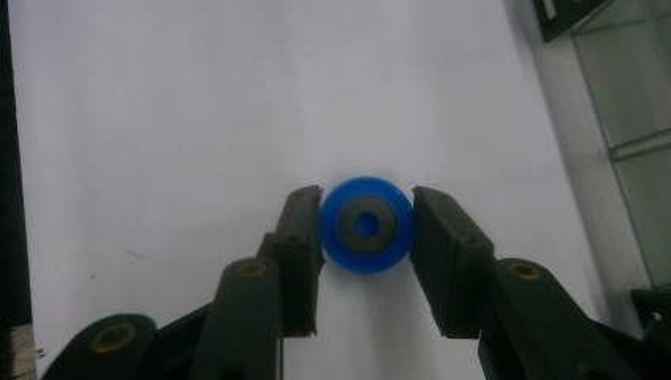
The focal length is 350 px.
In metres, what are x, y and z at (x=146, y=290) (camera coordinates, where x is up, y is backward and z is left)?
(-0.035, -0.118, 0.065)

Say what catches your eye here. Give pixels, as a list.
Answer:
- blue ring (364,222)

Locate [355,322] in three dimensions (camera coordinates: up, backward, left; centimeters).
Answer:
(-4.4, -11.6, -0.7)

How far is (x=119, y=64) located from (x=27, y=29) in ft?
0.125

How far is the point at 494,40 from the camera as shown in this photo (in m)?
0.128

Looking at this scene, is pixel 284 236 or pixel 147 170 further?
pixel 147 170

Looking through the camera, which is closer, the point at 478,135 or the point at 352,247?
the point at 352,247

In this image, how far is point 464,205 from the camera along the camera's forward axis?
0.120 meters

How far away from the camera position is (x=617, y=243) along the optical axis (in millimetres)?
118

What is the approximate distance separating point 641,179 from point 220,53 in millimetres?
156

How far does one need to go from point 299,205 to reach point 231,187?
46 millimetres

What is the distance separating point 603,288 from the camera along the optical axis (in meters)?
0.117

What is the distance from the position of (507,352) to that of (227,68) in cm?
12.2

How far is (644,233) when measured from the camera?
0.116 m

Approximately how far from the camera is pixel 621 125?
0.396 feet

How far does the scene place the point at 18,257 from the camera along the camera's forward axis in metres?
0.120

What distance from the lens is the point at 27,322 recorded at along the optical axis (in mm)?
117
